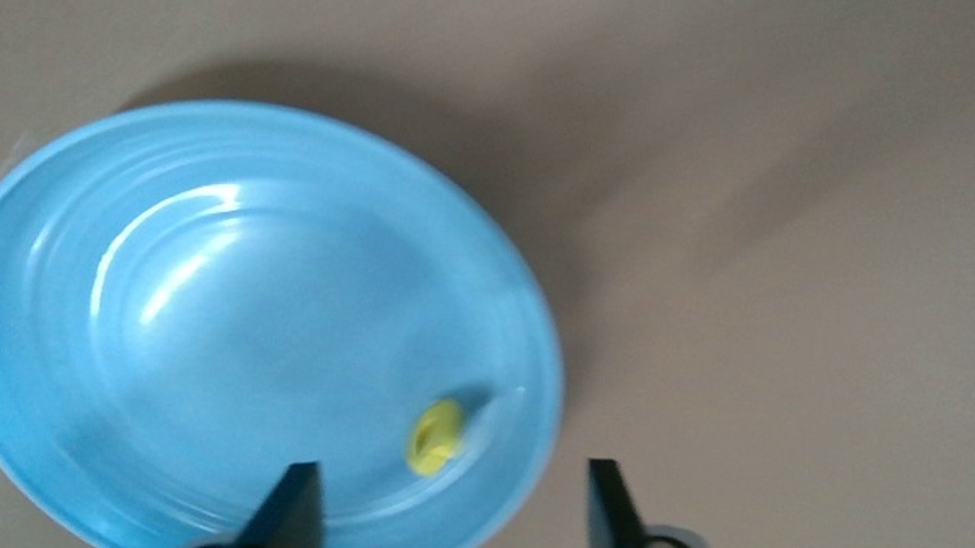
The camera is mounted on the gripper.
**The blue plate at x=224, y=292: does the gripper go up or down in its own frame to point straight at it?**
up

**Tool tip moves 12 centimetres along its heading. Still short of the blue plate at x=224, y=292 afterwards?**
no

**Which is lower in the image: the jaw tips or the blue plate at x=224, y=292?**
the jaw tips

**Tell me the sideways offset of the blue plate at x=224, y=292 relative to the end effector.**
3.3 inches left

